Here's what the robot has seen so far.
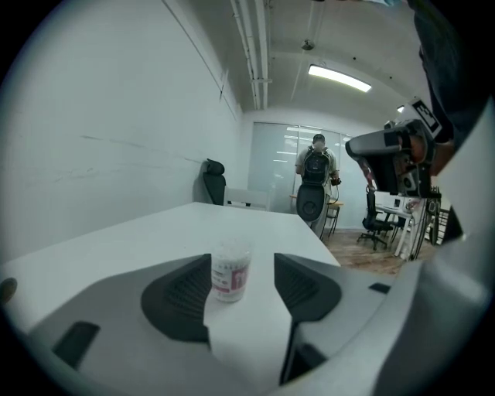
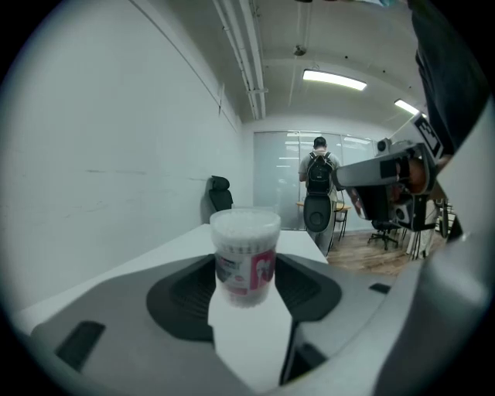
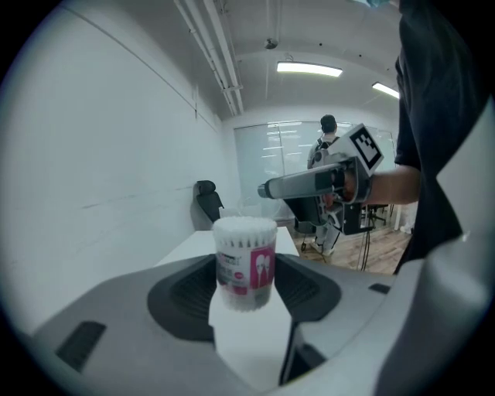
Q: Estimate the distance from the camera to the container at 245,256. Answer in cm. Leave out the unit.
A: 7
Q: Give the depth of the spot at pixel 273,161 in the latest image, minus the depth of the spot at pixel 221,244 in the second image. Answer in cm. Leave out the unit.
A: 260
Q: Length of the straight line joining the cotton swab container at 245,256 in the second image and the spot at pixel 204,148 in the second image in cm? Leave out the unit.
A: 129
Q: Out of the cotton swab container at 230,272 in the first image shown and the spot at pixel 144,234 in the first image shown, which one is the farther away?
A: spot at pixel 144,234 in the first image shown
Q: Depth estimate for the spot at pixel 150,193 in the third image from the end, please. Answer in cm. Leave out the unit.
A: 60
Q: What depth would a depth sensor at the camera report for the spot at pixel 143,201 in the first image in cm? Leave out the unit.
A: 55
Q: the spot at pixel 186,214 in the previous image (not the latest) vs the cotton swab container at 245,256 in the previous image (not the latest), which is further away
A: spot at pixel 186,214 in the previous image (not the latest)
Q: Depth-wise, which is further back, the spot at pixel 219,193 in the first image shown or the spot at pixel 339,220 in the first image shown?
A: spot at pixel 339,220 in the first image shown
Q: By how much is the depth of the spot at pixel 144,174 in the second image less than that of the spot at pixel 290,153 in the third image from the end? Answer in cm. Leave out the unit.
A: 202
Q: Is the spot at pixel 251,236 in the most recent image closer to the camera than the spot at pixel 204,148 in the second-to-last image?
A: yes
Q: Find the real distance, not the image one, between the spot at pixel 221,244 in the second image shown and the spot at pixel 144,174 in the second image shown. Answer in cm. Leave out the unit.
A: 73
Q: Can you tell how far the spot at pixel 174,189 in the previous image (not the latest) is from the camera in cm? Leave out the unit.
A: 77
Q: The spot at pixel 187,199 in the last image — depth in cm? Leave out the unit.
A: 110
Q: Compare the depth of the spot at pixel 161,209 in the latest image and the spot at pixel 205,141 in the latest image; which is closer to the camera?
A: spot at pixel 161,209 in the latest image
